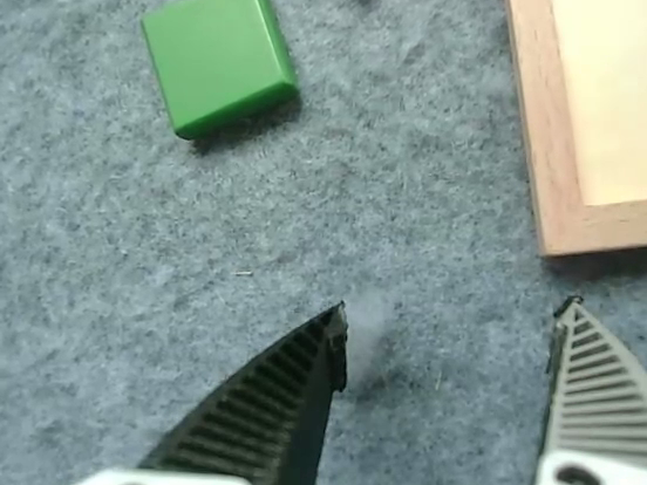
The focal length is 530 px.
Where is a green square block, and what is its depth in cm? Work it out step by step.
Pixel: (217, 46)
Opposite edges: (158, 79), (279, 30)
Size in the image = √((279 − 158)² + (79 − 30)²) = 131 px
Real size ≈ 3.5 cm
Depth = focal length × real size / size in the image = 530 × 3.5 / 131 = 14.2 cm
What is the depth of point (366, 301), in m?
0.14
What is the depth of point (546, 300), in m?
0.13
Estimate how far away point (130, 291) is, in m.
0.15
